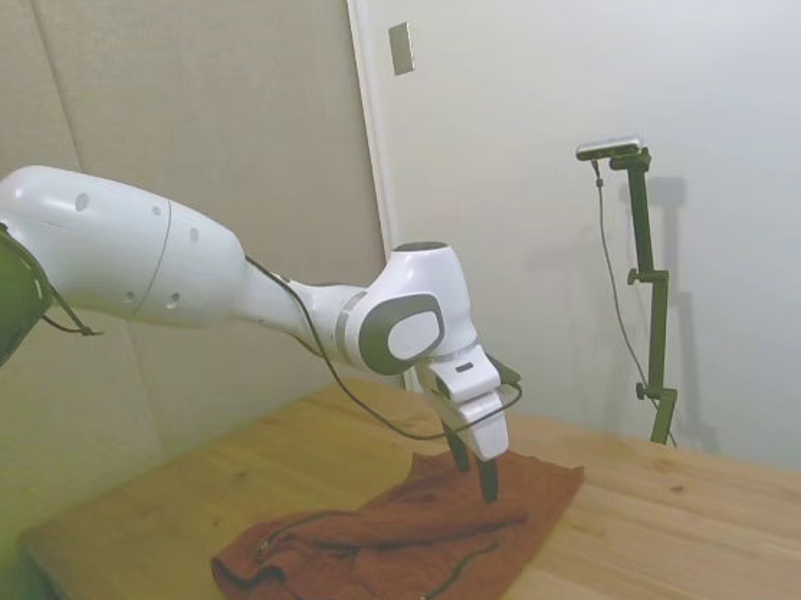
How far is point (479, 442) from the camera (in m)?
0.653
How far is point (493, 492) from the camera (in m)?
0.738
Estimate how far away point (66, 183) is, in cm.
41.7
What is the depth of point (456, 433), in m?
0.803
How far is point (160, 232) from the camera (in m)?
0.446
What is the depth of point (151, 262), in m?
0.440
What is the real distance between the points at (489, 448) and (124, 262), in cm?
42.6
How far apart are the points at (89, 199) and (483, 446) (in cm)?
46.0
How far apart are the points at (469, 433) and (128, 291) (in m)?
0.405
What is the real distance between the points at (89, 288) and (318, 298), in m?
0.279
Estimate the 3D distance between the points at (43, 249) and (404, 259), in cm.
34.5
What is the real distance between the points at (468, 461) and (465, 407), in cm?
20.1
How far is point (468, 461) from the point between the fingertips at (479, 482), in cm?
4.2
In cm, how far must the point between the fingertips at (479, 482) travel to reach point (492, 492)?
5.2
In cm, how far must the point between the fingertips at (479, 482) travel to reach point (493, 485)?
5.8
